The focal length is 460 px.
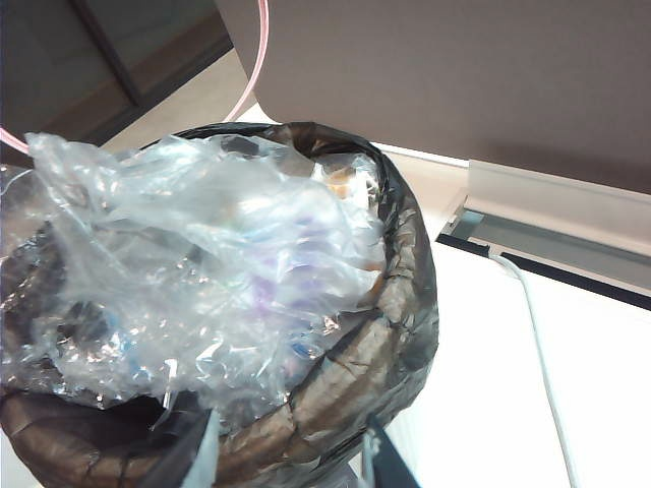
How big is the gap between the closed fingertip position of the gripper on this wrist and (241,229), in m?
0.110

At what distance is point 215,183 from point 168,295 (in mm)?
55

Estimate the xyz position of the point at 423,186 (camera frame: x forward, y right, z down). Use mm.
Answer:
(648, 129, -79)

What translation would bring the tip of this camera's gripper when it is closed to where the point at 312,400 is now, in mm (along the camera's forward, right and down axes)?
(89, 1, 26)

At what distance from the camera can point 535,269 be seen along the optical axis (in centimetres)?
50.5

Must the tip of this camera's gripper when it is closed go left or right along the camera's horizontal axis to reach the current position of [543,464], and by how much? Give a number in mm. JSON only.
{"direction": "right", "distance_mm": 181}

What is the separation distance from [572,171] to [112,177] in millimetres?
505

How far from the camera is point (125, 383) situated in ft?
0.706

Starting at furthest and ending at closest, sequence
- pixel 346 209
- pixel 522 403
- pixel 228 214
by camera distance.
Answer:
pixel 522 403
pixel 346 209
pixel 228 214

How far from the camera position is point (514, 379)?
0.431m

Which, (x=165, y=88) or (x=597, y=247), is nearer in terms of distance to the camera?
(x=597, y=247)

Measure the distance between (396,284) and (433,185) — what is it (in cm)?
45.6

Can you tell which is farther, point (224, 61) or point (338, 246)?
point (224, 61)

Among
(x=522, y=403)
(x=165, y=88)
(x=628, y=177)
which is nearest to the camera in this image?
(x=522, y=403)

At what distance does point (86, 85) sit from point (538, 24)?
2.870 meters

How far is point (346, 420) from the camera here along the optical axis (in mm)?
188

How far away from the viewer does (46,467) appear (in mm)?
196

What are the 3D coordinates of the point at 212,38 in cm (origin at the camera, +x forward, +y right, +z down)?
(325.7, -83.6, -143.3)

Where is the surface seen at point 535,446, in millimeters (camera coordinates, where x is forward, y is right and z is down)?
(387, 170, 170)

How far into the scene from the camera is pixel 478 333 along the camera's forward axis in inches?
18.55

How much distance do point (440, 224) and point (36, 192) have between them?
470 millimetres

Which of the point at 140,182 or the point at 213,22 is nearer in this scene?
the point at 140,182

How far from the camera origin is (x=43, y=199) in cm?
20.5

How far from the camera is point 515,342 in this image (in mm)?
455

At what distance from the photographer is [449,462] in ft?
1.298

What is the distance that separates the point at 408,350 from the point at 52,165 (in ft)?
0.579

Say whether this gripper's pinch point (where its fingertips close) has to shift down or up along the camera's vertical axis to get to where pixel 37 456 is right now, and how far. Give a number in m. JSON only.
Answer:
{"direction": "down", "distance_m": 0.055}
